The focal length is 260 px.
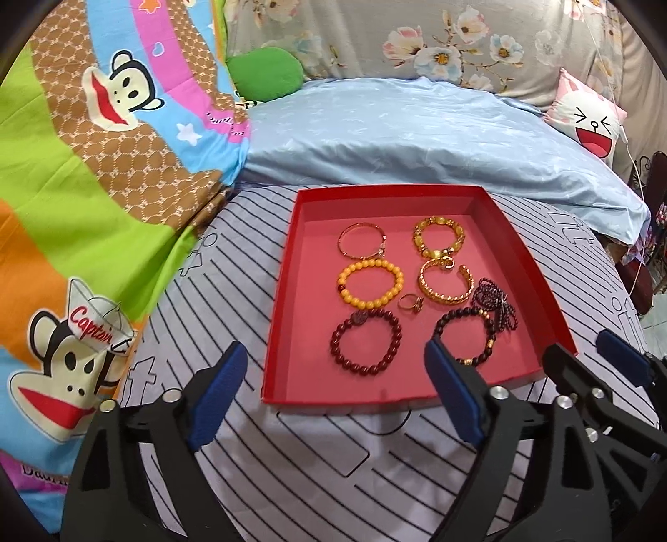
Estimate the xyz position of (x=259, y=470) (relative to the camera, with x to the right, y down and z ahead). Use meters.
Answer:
(-0.057, 0.153, 0.146)

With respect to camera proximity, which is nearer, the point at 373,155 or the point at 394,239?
the point at 394,239

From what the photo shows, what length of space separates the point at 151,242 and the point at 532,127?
1.092 meters

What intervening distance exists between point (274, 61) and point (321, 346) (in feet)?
3.624

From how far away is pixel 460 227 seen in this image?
0.945 ft

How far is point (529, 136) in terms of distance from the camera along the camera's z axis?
0.501 meters

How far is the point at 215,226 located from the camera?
352 millimetres

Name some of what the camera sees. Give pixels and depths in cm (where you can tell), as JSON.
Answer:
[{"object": "light blue pillow", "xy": [417, 138], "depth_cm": 43.1}, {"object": "cartoon monkey quilt", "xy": [84, 209]}, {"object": "gold cuff", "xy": [447, 299], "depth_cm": 22.4}, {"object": "dark red bead bracelet", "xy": [337, 348]}, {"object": "yellow bead bracelet", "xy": [369, 262]}, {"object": "shallow red tray", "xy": [284, 317], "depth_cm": 20.7}]

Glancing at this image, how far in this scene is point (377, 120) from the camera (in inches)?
20.20

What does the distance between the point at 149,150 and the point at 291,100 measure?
2.007 ft

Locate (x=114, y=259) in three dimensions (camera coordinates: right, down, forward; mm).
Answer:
(-289, -15, 247)

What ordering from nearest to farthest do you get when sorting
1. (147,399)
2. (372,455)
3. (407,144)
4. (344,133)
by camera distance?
1. (372,455)
2. (147,399)
3. (407,144)
4. (344,133)

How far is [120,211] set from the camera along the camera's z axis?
0.905ft

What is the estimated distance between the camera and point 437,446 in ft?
0.486

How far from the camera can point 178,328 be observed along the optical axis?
0.236 meters

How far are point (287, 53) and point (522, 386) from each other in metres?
1.280

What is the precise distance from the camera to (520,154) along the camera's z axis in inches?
15.86

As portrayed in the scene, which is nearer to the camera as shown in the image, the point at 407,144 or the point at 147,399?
the point at 147,399
